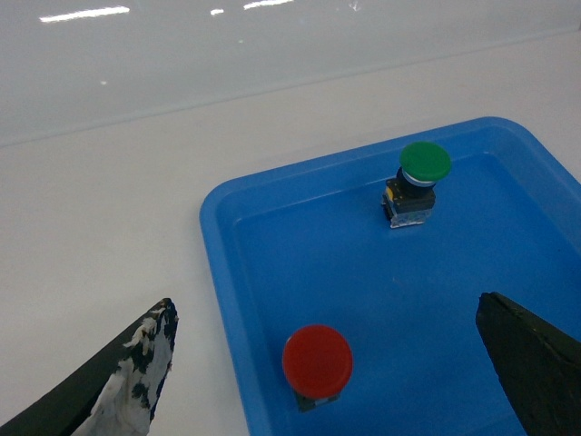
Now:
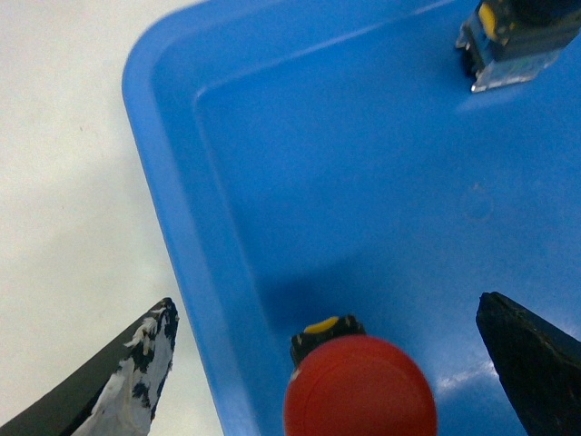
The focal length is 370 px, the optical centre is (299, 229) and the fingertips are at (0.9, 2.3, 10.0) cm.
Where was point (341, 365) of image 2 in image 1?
[312, 335]
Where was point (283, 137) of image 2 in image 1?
[284, 247]
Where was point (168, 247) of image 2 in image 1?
[219, 298]
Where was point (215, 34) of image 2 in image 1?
[250, 191]
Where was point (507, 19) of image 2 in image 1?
[398, 194]
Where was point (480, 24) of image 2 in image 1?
[388, 195]
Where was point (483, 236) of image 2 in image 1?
[399, 308]
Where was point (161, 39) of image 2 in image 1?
[224, 191]
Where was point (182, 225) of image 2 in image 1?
[227, 286]
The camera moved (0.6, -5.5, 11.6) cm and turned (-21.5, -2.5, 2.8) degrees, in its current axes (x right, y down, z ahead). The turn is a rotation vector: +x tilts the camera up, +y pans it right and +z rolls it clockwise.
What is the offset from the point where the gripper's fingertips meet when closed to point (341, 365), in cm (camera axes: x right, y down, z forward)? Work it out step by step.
In image 1: (312, 335)
Lens distortion: small
Without the rotation = (312, 335) rotated by (21.5, 2.5, -2.8) degrees = (329, 192)
Shift in y = 192 - 365 = -173 px
Pixels from centre = 192 - 229 = -37 px
Depth = (focal length × move down - pixels from centre × move ahead) / shift = (370 × (-5.5) - (-37) × 11.6) / (-173) = (-2035 - (-429.2)) / (-173) = -1605.8 / (-173) = 9.3 cm
Right of the camera = (x - centre x) × depth / focal length = (341 - 299) × 9.3 / 370 = 1.1 cm
Down from the camera = (y - centre y) × depth / focal length = (365 - 229) × 9.3 / 370 = 3.4 cm
From the fingertips = (right, down, depth) - fingertips = (1.1, 3.4, 9.3) - (0.9, 2.3, 10.0) = (0.2, 1.1, -0.7) cm
Would closing now pinch that exact spot? yes
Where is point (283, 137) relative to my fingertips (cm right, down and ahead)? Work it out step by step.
In image 1: (284, 247)
Lens distortion: small
Without the rotation = (284, 247) rotated by (21.5, 2.5, -2.8) degrees = (297, 104)
Shift in y = 104 - 137 = -33 px
Pixels from centre = 104 - 229 = -125 px
Depth = (focal length × move down - pixels from centre × move ahead) / shift = (370 × (-5.5) - (-125) × 11.6) / (-33) = (-2035 - (-1450)) / (-33) = -585 / (-33) = 17.7 cm
Right of the camera = (x - centre x) × depth / focal length = (283 - 299) × 17.7 / 370 = -0.8 cm
Down from the camera = (y - centre y) × depth / focal length = (137 - 229) × 17.7 / 370 = -4.4 cm
From the fingertips = (right, down, depth) - fingertips = (-0.8, -4.4, 17.7) - (0.9, 2.3, 10.0) = (-1.7, -6.7, 7.7) cm
Would closing now pinch that exact spot? no
